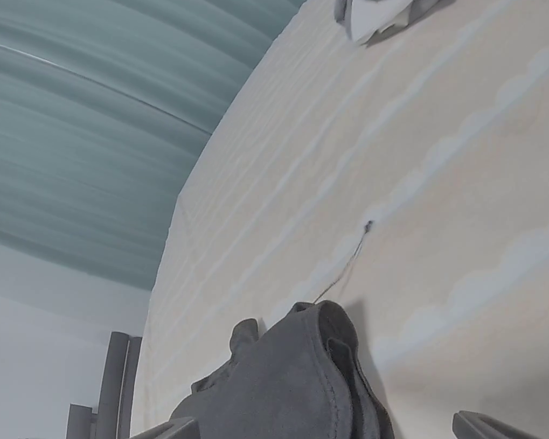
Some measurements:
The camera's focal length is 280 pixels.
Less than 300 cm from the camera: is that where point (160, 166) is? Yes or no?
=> Yes
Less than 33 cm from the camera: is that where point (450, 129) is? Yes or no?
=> Yes
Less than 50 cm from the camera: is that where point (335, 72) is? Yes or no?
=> Yes
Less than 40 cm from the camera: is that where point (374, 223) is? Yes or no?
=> Yes
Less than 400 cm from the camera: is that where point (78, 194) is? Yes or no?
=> Yes
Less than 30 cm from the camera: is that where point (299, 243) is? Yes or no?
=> Yes
